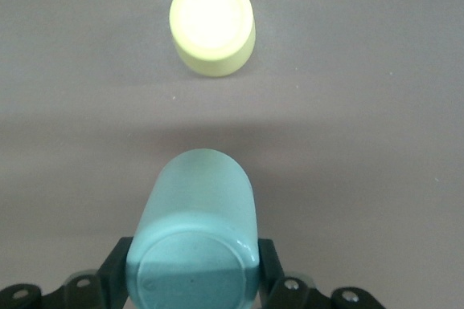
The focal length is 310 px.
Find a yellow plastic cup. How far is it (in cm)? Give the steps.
Location: (211, 24)
Edges: (171, 31), (254, 19)
Size in the image = sqrt((254 - 171)^2 + (31 - 19)^2) = 84 px
Actual size ≈ 5.8 cm
Depth = focal length * actual size / size in the image = 310 * 5.8 / 84 = 21.4 cm
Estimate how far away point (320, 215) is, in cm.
31.7
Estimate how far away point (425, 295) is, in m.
0.331
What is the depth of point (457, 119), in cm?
29.8
